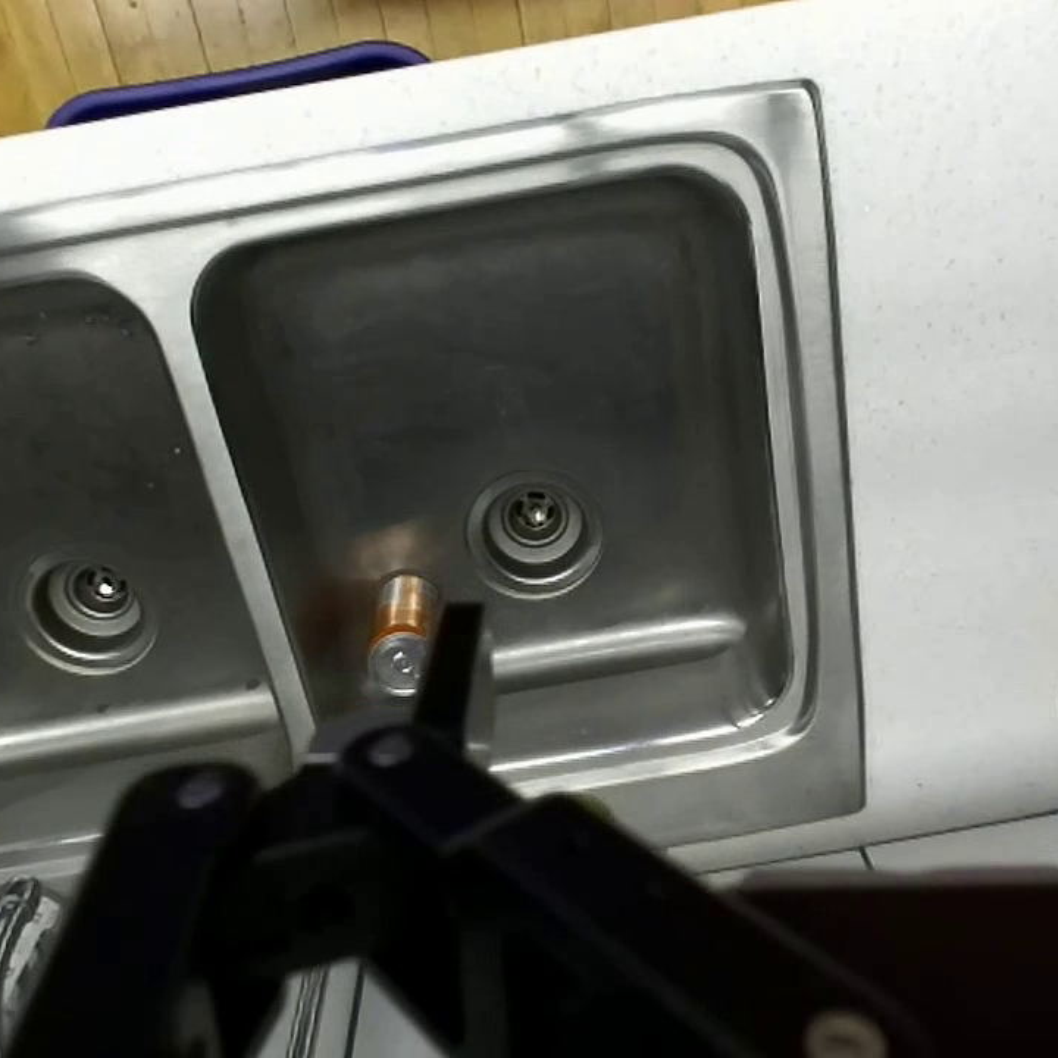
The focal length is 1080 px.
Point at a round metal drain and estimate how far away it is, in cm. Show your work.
Location: (531, 519)
Edges: (505, 478), (562, 592)
Size in pixels = sqrt((562 - 505)**2 + (592 - 478)**2) = 127 px
True size ~ 10.9 cm
Distance from the camera = focal length * true size / size in pixels = 1080 * 10.9 / 127 = 92.7 cm
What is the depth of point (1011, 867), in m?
0.82
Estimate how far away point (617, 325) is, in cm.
80.7
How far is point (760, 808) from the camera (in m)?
0.84
